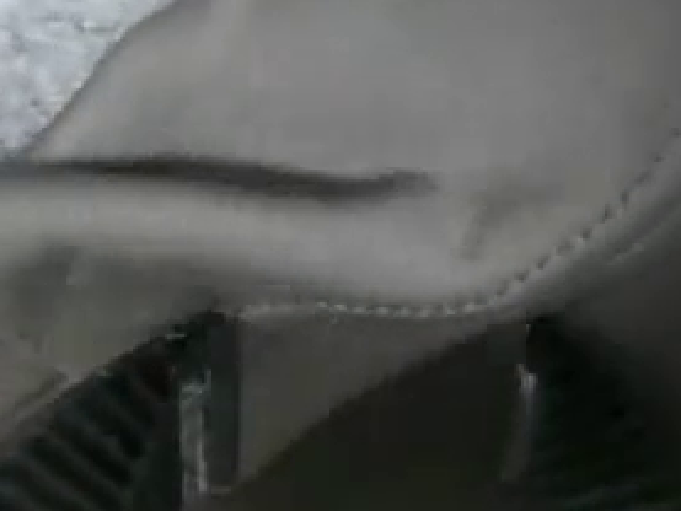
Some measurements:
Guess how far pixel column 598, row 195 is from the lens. Approx. 4.4 in
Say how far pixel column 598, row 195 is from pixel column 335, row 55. Approx. 1.2 in
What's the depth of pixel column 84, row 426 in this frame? Approx. 4.4 in
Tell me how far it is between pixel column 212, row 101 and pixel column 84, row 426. Approx. 1.4 in
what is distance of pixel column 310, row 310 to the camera Approx. 5.0 in
